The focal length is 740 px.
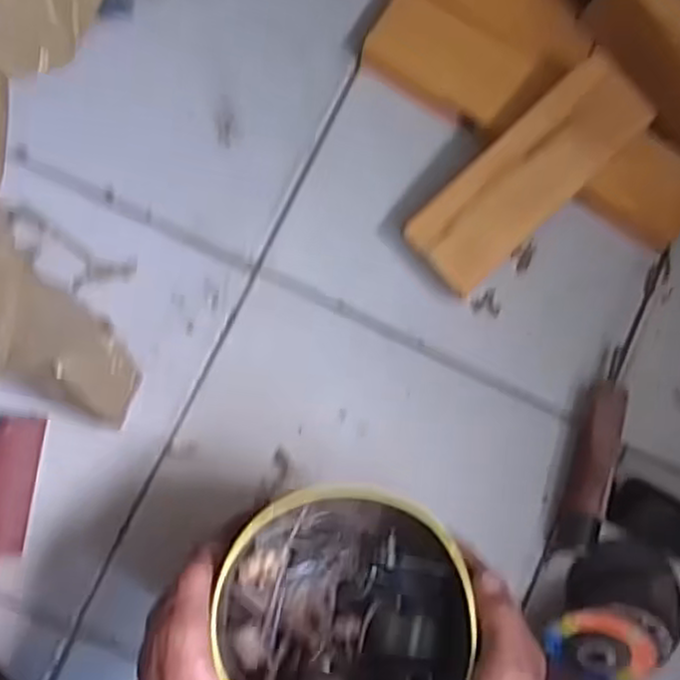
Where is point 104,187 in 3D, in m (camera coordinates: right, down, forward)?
(-0.180, -0.113, 0.609)

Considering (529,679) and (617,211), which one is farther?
(617,211)

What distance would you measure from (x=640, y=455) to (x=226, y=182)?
0.397 m

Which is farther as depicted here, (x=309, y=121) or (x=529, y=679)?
(x=309, y=121)

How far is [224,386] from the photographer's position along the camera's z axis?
0.574 meters

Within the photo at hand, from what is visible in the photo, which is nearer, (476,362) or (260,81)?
(476,362)

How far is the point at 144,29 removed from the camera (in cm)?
64.3

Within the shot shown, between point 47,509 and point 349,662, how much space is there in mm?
249

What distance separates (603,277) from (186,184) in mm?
346

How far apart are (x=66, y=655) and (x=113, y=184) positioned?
355mm

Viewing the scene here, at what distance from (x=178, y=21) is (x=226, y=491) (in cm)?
38.2

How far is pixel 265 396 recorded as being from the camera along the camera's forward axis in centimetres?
57.3

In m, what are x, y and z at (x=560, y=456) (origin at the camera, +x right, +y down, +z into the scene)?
(0.178, 0.094, 0.571)

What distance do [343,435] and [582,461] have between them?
0.187 metres

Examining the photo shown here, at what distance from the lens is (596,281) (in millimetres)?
610

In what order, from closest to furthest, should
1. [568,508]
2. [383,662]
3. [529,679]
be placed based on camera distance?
[529,679] → [383,662] → [568,508]

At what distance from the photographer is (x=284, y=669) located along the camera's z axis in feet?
1.516

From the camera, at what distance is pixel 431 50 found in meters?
0.634

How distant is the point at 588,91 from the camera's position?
56.7cm

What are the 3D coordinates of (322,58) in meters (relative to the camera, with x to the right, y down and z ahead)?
(-0.011, -0.227, 0.646)

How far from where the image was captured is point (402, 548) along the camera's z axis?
1.512 ft

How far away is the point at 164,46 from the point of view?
25.30 inches

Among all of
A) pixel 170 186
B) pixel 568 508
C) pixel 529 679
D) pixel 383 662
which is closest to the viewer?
pixel 529 679
